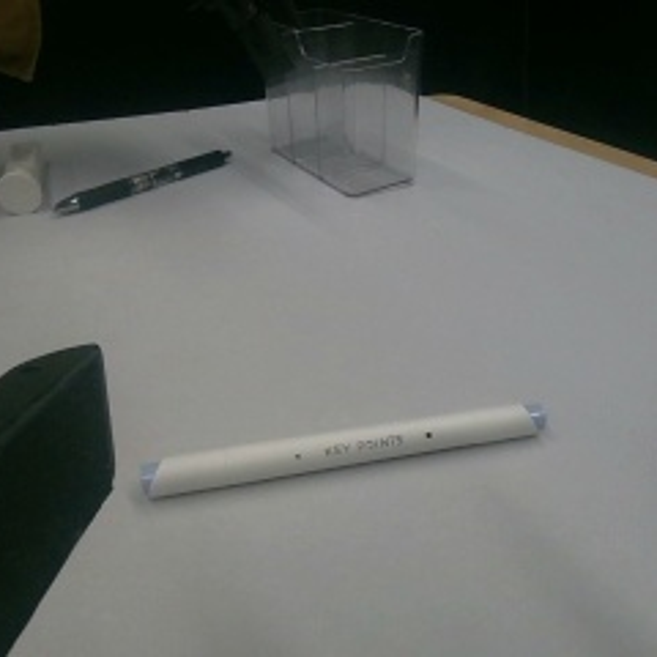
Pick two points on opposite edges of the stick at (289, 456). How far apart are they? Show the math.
Real size: about 14.5 cm
Endpoints: (144, 481), (544, 415)
Size in the image = sqrt((544 - 144)^2 + (481 - 415)^2) = 405 px
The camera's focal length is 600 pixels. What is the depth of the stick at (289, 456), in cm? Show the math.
Distance = focal length * real size / size in the image = 600 * 14.5 / 405 = 21.5 cm
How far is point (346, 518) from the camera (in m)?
0.193
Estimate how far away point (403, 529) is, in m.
0.190
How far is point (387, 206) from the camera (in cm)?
40.6
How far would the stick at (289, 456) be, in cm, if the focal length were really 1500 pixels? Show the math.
Distance = focal length * real size / size in the image = 1500 * 14.5 / 405 = 53.7 cm
